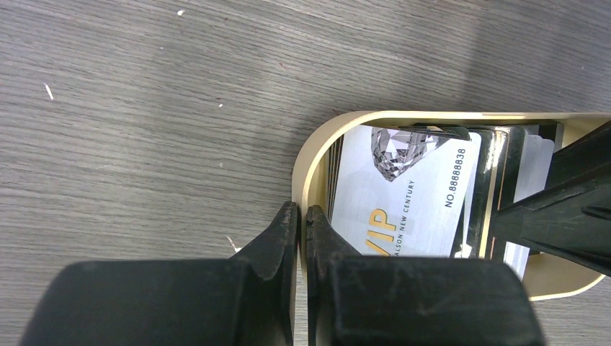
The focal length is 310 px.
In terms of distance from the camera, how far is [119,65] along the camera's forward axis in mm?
143

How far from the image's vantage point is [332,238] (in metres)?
0.10

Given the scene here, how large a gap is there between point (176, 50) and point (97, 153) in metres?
0.06

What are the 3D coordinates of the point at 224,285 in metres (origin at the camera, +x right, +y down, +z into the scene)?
(-0.008, 0.011, 0.032)

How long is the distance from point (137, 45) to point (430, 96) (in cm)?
15.5

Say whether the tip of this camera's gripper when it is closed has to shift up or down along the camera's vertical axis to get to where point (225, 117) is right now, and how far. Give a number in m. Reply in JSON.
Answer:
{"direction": "up", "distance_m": 0.047}

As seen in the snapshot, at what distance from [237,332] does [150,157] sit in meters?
0.14

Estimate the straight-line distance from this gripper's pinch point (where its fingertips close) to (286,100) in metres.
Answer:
0.06

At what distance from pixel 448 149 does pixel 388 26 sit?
0.245ft

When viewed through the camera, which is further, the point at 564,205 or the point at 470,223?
the point at 470,223

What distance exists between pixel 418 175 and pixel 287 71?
8.3cm

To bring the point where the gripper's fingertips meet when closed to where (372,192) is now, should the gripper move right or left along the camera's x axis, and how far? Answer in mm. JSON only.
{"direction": "right", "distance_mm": 34}

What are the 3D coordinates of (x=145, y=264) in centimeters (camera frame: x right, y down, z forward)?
(-1.7, 1.0, 3.4)

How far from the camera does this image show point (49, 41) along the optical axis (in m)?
0.14

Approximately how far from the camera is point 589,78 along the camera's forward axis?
0.655 feet

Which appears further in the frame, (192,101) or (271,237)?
(192,101)

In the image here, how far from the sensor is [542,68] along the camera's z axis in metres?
0.19

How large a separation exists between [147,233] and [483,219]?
0.560 ft

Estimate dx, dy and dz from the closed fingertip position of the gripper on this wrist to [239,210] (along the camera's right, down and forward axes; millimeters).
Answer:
(-33, 1, 20)

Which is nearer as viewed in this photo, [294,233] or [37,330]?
[37,330]

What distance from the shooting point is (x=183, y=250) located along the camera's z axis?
0.17 metres

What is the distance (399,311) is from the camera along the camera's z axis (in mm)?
30

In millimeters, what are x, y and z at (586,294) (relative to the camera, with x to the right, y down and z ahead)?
(219, 93, 240)

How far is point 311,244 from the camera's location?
0.307ft

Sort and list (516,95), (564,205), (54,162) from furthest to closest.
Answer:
(516,95), (54,162), (564,205)

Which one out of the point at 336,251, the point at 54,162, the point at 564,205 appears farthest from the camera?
the point at 54,162

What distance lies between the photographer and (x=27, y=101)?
13.9 cm
